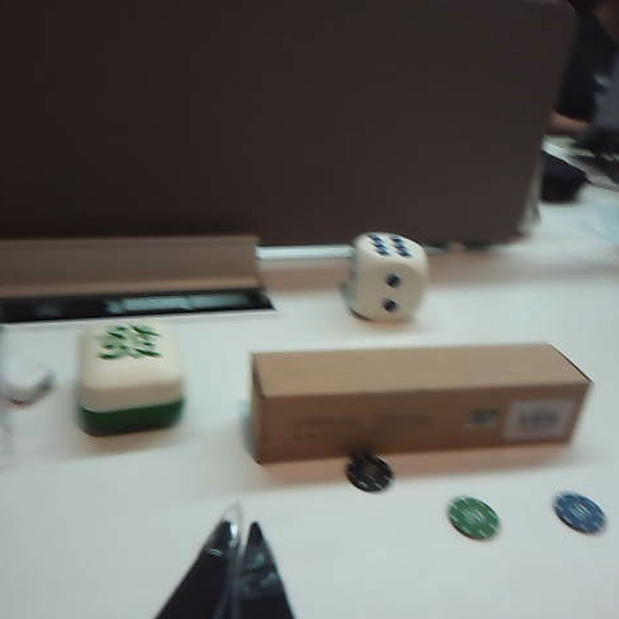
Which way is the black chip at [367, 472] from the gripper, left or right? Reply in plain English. Looks like right.
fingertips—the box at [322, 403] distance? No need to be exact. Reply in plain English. It's 37 cm.
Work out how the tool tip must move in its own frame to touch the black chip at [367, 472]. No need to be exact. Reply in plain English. It's 7 cm right, 27 cm down and 29 cm forward in the gripper's frame.
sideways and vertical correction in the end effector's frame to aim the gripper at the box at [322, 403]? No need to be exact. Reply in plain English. To center the box at [322, 403] on the tool axis, the gripper moves 3 cm right and 21 cm down.
